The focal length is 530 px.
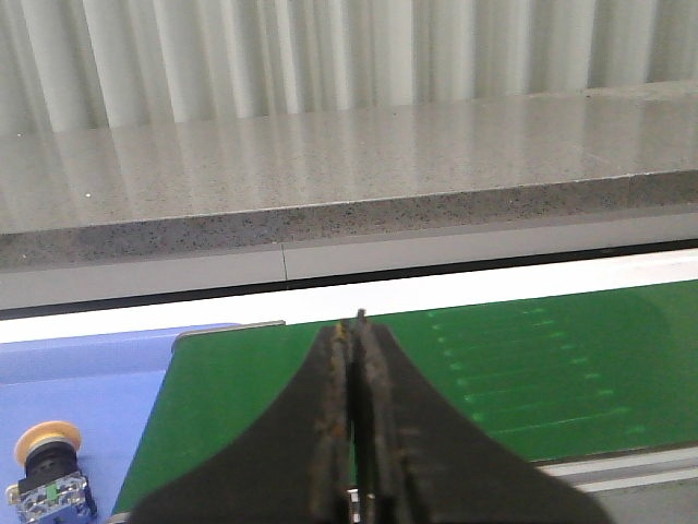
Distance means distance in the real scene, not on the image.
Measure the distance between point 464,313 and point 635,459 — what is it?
14.4 cm

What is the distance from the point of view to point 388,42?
1.043 meters

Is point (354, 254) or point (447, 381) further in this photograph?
point (354, 254)

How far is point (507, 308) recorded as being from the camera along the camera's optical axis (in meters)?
0.385

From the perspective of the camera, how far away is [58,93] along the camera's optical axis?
3.514 ft

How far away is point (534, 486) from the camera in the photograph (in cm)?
6.2

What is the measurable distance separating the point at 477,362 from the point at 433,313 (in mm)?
61

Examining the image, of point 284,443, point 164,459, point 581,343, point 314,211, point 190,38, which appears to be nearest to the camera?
point 284,443

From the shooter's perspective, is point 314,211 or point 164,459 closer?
point 164,459

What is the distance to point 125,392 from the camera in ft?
1.432

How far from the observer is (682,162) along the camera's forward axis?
1.968 feet

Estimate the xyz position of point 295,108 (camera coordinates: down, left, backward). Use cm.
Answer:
(-26.0, 11.1, -107.7)

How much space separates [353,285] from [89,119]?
0.813 meters

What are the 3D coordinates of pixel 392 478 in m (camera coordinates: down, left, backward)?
(0.031, -0.006, -0.070)

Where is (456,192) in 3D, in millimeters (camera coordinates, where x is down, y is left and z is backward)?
(-47, -112, -562)

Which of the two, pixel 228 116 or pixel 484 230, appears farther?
pixel 228 116

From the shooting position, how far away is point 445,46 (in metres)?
1.070

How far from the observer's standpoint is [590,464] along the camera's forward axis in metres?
0.260

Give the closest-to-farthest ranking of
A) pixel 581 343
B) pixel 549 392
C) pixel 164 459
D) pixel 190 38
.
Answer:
pixel 164 459, pixel 549 392, pixel 581 343, pixel 190 38

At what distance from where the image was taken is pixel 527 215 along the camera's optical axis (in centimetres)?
57.9

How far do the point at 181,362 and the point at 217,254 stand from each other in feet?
0.760

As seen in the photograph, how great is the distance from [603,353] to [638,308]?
64mm

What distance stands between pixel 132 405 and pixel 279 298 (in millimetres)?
189
